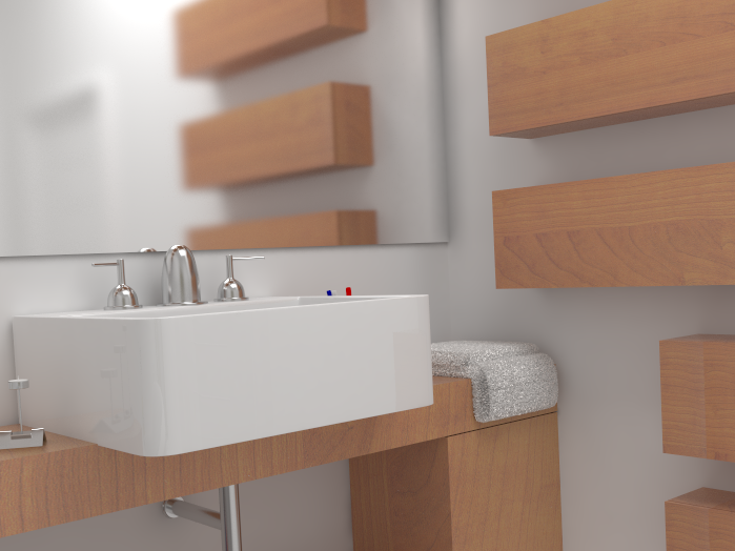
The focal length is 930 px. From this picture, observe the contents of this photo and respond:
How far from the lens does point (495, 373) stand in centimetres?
222

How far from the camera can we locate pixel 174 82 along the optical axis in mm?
2084

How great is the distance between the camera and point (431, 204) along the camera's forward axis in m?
2.64

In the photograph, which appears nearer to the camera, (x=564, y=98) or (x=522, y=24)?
(x=564, y=98)

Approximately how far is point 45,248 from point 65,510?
59 cm

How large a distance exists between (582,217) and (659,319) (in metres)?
0.31

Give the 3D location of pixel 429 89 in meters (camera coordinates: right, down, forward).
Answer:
(0.17, -0.52, 2.64)

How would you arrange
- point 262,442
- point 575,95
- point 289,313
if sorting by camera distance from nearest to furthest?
1. point 289,313
2. point 262,442
3. point 575,95

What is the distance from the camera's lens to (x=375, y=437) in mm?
1997

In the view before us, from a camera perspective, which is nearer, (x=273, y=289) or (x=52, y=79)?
(x=52, y=79)

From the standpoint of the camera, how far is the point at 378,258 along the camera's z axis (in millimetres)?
2503

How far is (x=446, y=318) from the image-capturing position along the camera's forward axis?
268 cm

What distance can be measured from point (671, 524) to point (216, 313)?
1.14 metres

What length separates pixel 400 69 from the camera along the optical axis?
8.42 ft

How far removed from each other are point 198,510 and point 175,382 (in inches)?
23.9

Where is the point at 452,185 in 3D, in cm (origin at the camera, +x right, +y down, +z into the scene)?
(24, -25, 267)

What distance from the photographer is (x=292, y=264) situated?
2308 mm

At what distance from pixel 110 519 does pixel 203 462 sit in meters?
0.40

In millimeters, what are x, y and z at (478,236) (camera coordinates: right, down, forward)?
(307, -108, 2601)

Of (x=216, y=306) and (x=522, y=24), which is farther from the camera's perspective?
(x=522, y=24)

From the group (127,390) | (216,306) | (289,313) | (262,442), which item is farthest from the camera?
(216,306)

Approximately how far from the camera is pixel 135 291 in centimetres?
201

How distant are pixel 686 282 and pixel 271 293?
942 mm
